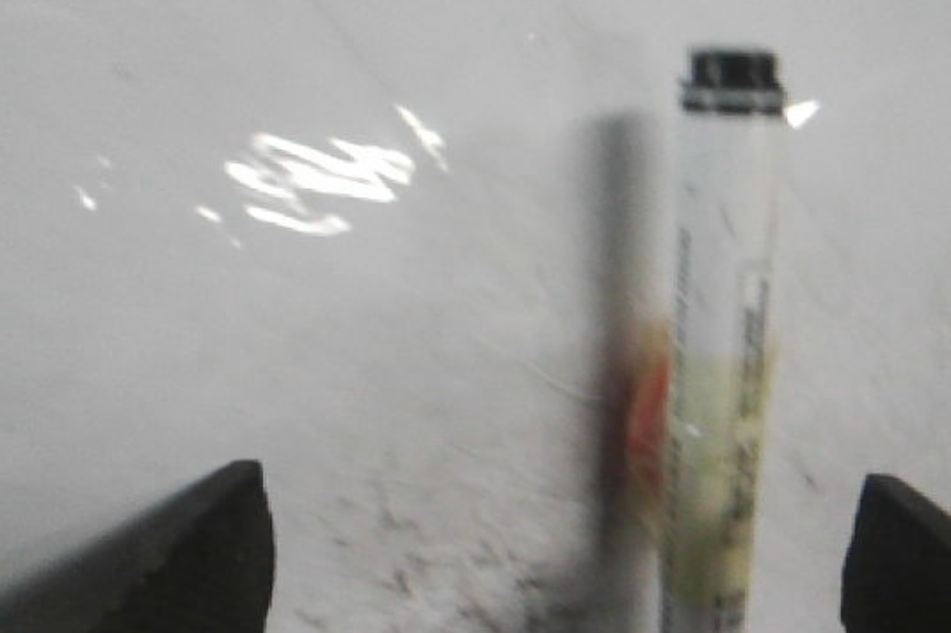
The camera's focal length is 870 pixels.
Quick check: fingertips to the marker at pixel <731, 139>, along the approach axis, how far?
2.6 cm

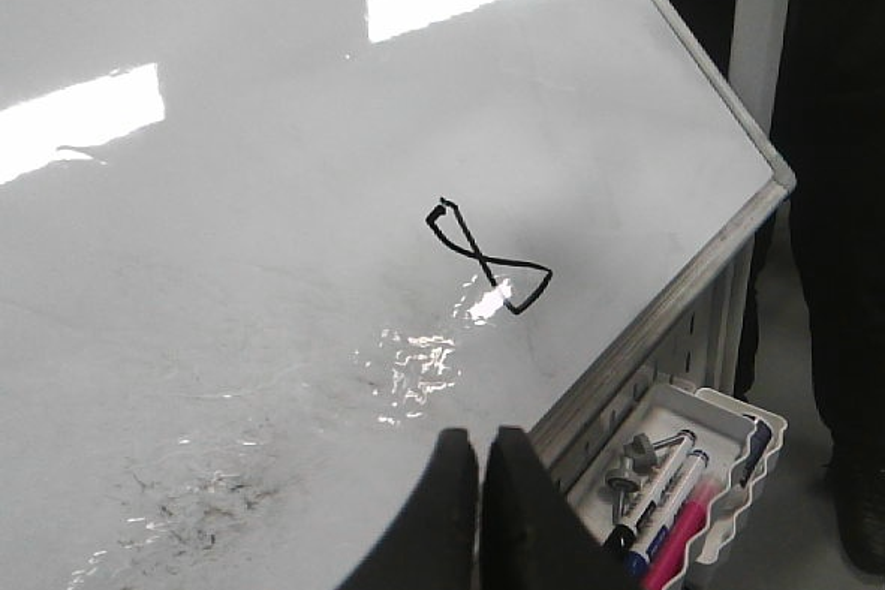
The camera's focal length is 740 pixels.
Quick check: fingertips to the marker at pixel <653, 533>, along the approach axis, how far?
30.9 cm

